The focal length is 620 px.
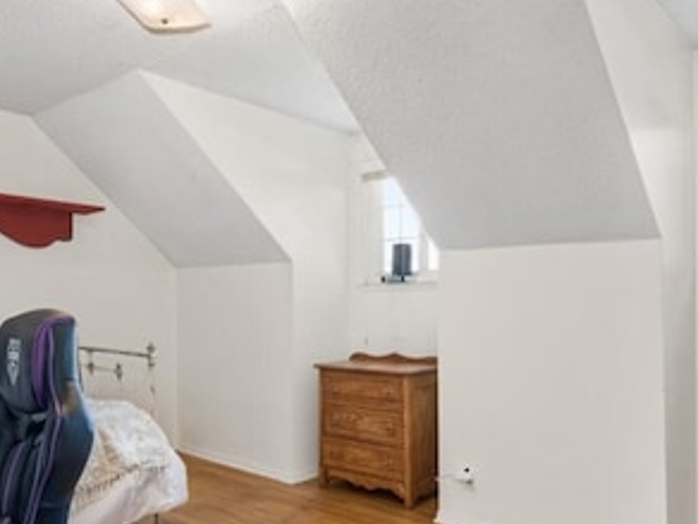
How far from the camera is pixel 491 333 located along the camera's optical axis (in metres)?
3.32

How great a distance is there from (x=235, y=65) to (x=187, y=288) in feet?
6.92

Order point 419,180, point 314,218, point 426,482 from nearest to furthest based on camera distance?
1. point 419,180
2. point 426,482
3. point 314,218

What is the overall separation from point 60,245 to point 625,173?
3600 mm

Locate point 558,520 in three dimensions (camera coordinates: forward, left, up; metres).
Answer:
(3.02, -1.01, -1.27)

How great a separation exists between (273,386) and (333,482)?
771mm

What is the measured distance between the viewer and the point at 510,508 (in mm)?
3179

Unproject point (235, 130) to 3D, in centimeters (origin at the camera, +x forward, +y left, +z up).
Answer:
(398, 74, 82)

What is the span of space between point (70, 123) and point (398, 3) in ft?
8.51

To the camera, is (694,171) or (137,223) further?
(137,223)

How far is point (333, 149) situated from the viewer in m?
4.69

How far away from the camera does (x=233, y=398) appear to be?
456 cm

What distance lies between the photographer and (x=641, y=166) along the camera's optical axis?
266cm

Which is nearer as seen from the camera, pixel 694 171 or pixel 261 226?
pixel 694 171

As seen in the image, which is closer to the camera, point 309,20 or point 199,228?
point 309,20

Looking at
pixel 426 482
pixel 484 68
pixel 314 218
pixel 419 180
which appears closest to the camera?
pixel 484 68

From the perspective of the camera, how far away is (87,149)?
4233mm

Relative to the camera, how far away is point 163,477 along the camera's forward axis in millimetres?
2978

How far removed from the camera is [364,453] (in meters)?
3.79

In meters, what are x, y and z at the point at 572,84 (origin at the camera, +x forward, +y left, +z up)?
(2.47, -0.84, 0.66)

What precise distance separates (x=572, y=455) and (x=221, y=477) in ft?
7.81

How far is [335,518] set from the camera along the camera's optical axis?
11.3ft

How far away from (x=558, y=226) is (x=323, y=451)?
2.06 m
